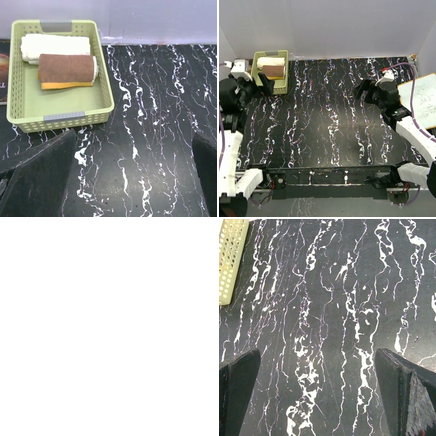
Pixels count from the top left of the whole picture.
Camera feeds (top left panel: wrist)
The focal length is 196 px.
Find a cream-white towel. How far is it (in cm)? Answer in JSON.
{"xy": [55, 47], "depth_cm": 50.1}
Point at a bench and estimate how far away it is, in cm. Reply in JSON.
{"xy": [200, 90], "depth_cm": 60.5}
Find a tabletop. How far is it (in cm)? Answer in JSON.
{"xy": [173, 113], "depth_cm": 54.4}
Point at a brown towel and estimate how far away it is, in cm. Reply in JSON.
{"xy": [66, 70], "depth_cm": 46.7}
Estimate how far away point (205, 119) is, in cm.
55.4
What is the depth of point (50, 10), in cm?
52.2
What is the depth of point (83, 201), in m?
0.398
